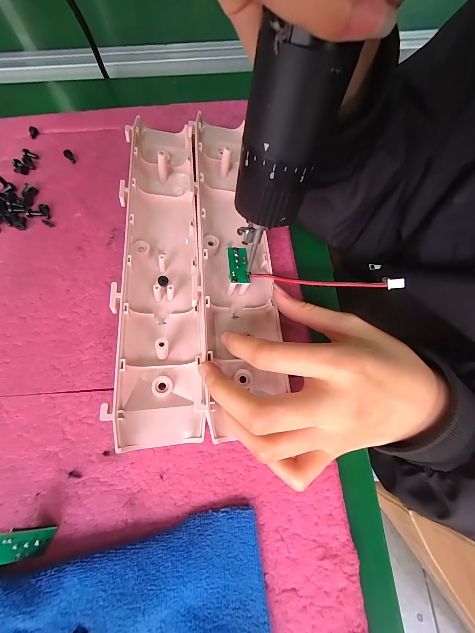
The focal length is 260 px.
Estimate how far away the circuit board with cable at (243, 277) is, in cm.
18.9
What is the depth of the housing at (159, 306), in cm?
19.8
